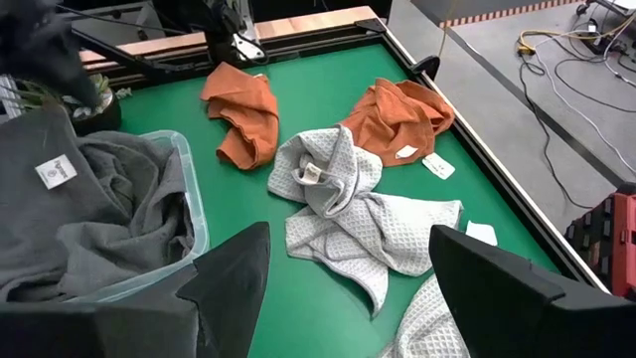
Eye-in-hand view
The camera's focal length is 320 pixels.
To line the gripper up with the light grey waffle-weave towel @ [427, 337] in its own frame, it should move 11cm right and 24cm down.
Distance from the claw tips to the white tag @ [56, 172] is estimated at 35cm.
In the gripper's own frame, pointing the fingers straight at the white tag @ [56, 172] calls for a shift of 28cm left and 5cm down.
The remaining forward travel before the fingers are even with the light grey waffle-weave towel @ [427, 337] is 18cm.
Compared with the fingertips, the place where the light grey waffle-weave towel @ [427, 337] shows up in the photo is lower.
